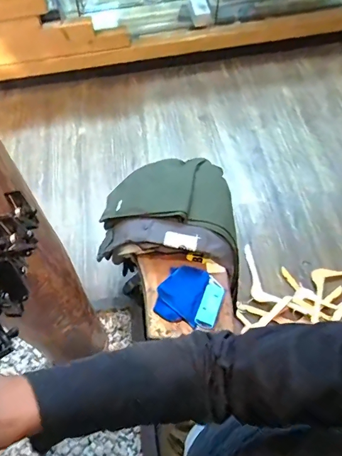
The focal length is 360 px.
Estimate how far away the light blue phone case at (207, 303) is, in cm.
99.5
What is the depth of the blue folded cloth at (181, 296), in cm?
102.7
